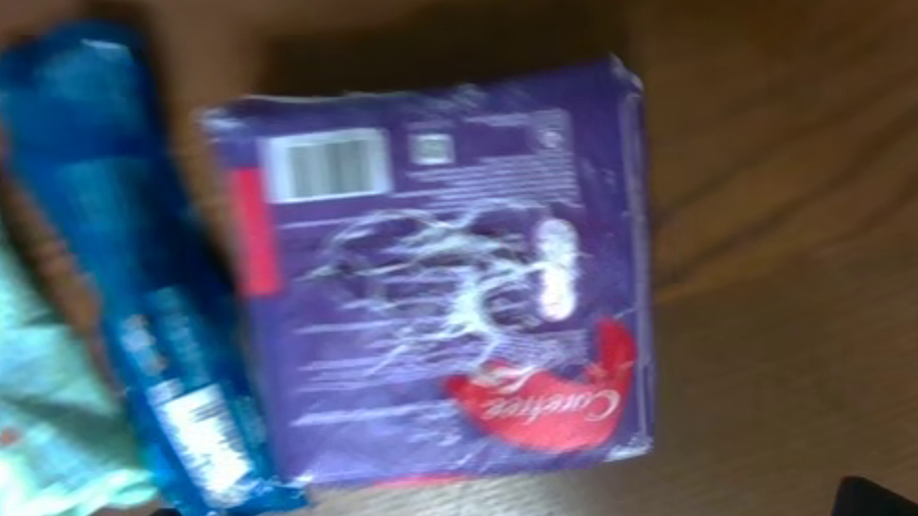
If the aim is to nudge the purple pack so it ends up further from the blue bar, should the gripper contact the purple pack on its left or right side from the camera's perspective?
left
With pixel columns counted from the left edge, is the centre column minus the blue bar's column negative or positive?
positive
